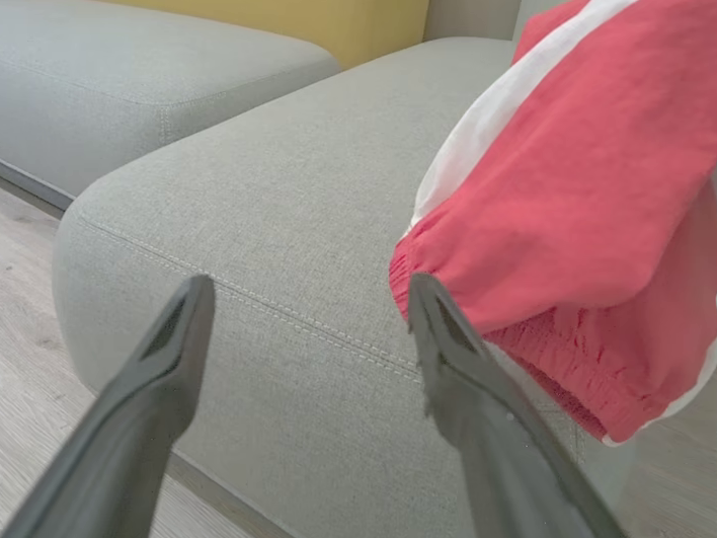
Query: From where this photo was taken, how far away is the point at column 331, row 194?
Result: 47.0 centimetres
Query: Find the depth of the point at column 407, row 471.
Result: 36.0 centimetres
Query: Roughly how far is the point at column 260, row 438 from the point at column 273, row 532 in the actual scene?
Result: 23.2 centimetres
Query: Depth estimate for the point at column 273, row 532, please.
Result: 58.3 centimetres
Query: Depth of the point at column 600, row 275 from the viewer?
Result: 15.7 centimetres
